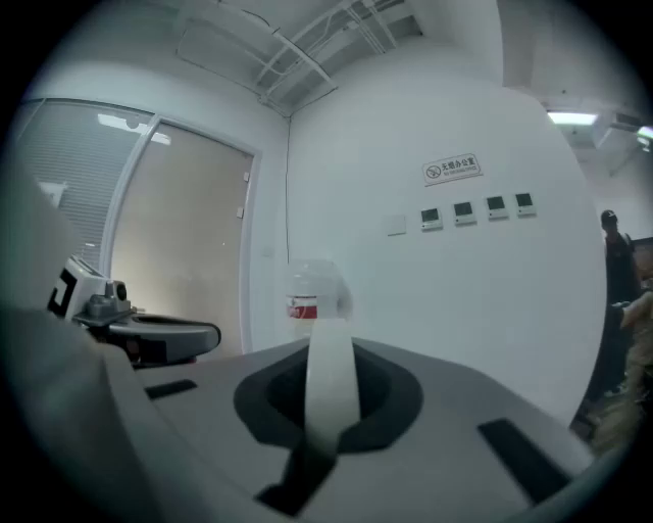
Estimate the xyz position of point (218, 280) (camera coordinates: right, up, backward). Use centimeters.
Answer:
(-79.7, -14.3, -95.5)

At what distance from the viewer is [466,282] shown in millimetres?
457

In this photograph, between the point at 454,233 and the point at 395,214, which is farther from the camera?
the point at 395,214

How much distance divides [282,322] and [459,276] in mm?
1177

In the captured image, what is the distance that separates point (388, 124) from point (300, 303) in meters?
1.082

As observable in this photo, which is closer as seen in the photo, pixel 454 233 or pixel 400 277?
pixel 454 233

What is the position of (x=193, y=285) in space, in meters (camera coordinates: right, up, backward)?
(-0.923, -0.170, -0.828)

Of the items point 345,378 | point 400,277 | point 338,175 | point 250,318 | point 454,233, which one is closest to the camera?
point 345,378

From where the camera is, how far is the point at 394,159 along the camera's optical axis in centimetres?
66.6

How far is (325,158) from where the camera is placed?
3.221ft

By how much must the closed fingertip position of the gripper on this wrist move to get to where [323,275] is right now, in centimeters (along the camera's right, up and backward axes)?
(-1.9, -1.0, -53.3)

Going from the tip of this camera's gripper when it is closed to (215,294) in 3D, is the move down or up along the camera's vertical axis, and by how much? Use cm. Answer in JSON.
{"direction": "down", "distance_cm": 19.0}

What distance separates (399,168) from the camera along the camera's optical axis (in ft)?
2.129

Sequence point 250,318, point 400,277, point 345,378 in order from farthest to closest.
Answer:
point 250,318 > point 400,277 > point 345,378

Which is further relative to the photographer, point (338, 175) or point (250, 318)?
point (250, 318)

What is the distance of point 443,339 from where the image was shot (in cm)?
48.3

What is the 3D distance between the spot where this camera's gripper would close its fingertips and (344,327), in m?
0.018

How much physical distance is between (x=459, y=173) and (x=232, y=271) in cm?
145.3

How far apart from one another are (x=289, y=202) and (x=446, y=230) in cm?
111.7

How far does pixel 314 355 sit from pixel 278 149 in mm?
1818

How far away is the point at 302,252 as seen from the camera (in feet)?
3.422

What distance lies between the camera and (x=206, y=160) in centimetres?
90.9

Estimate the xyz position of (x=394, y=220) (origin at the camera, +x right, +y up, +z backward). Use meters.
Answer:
(0.293, 0.184, -0.660)

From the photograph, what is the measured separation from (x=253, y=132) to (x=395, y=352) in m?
1.897

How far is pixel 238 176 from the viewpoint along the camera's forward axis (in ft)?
3.606

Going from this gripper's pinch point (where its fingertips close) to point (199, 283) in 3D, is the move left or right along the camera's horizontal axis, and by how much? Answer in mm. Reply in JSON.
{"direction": "left", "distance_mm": 886}

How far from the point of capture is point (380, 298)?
2.223ft
